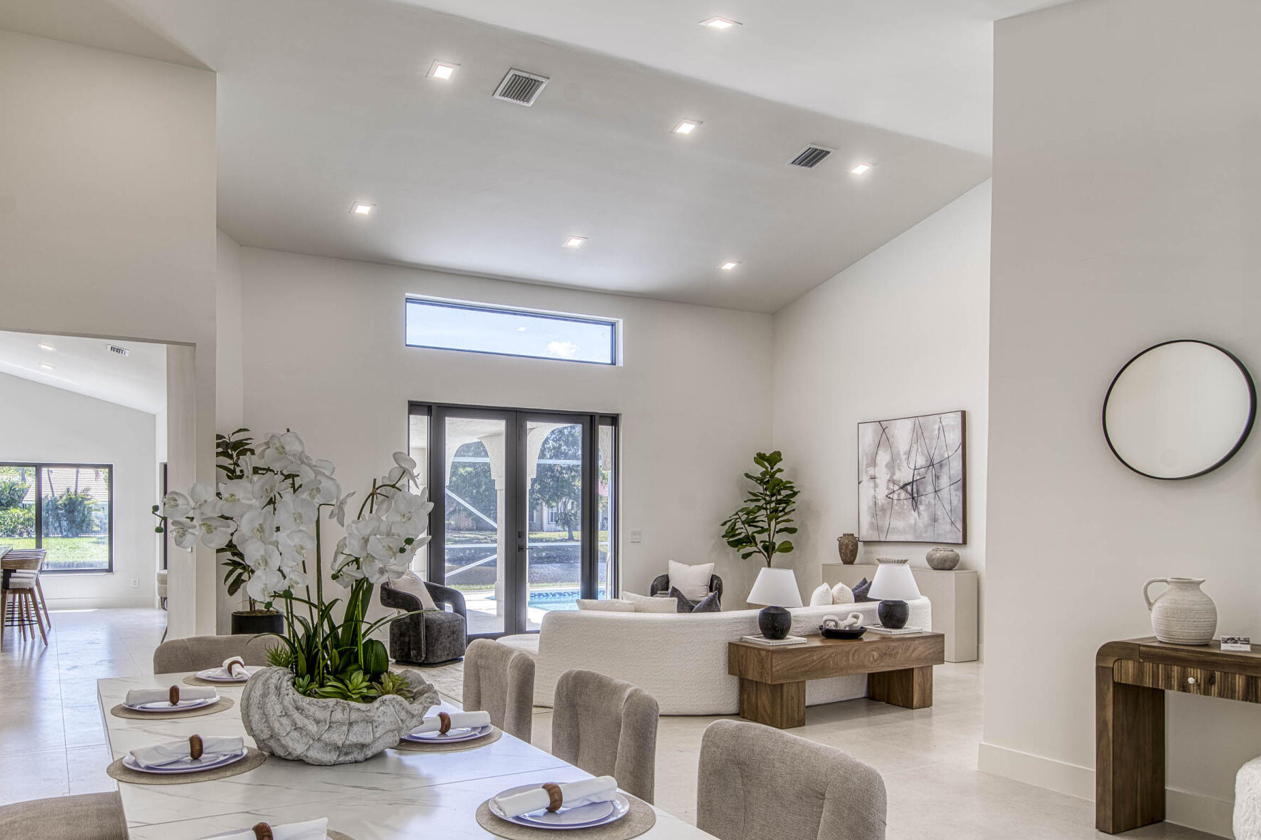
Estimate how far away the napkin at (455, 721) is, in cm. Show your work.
Endpoints: (404, 736), (489, 714)
Physical span ≈ 24.3 cm
Apparent span = √((489 - 404)² + (736 - 714)²) = 88 px
Focal length ≈ 890 px
Depth = focal length × physical span / apparent span = 890 × 24.3 / 88 = 245.8 cm
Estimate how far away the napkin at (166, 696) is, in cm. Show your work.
Endpoints: (123, 702), (209, 695)
Physical span ≈ 27.3 cm
Apparent span = √((209 - 123)² + (702 - 695)²) = 86 px
Depth = focal length × physical span / apparent span = 890 × 27.3 / 86 = 282.5 cm
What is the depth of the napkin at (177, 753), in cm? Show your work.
Endpoints: (124, 762), (245, 746)
Physical span ≈ 29.9 cm
Apparent span = √((245 - 124)² + (762 - 746)²) = 122 px
Depth = focal length × physical span / apparent span = 890 × 29.9 / 122 = 218.1 cm
